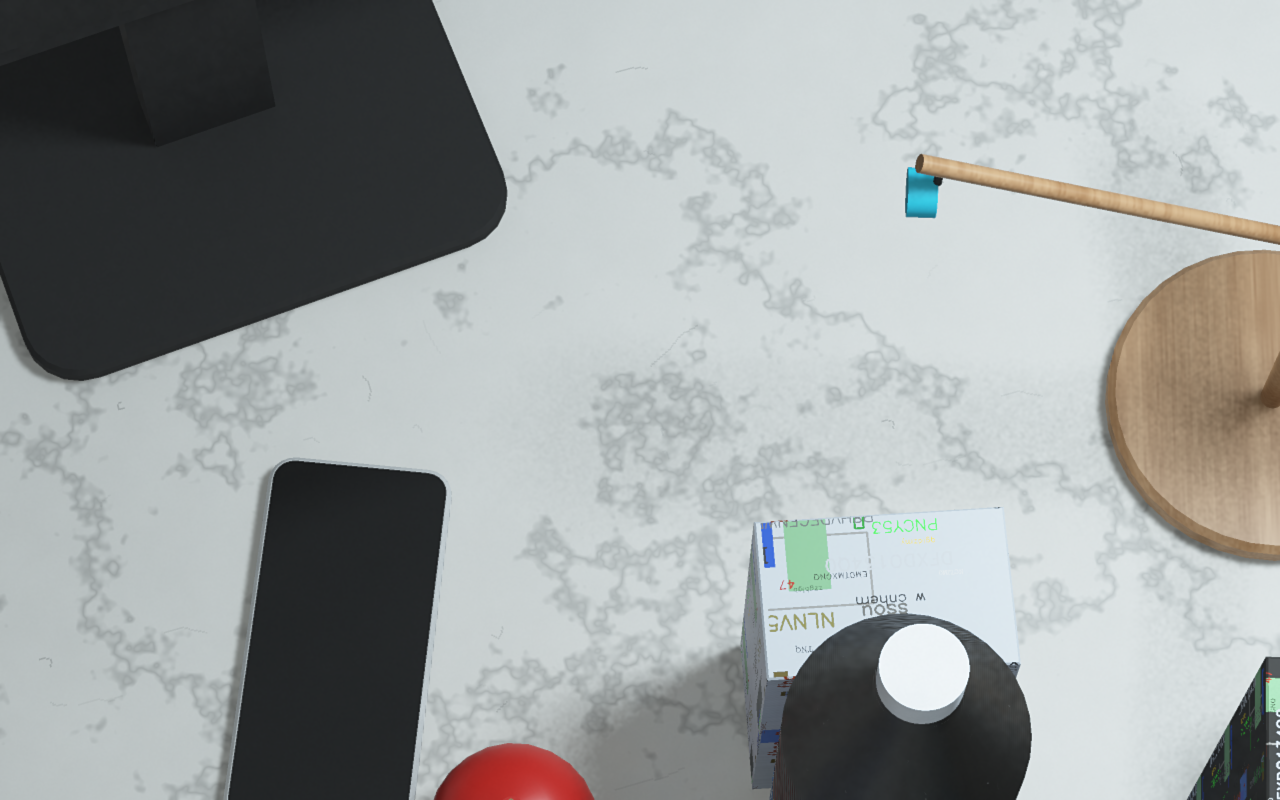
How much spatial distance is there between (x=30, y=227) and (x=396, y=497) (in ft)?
0.666

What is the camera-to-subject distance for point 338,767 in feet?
5.042

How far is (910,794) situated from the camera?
1.275 metres

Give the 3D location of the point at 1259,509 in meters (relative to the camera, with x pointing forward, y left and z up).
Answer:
(1.574, -0.261, -0.046)

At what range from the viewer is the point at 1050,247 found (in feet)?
5.355

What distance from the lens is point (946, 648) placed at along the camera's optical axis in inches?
48.84

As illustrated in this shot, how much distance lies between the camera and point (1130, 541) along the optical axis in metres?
1.583

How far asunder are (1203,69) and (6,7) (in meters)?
0.539

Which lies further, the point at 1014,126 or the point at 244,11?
the point at 1014,126

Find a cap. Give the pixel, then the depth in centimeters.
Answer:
(920, 195), 139.3 centimeters

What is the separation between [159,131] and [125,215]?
3.9 cm

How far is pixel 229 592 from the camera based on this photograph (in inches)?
61.90

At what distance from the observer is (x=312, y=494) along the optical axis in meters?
1.580

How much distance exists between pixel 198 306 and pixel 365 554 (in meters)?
0.134

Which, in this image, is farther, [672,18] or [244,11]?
[672,18]

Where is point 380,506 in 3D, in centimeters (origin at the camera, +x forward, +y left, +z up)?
(157.8, 11.0, -4.5)

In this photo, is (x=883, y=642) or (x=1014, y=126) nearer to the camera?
(x=883, y=642)

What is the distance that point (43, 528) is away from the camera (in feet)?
5.190
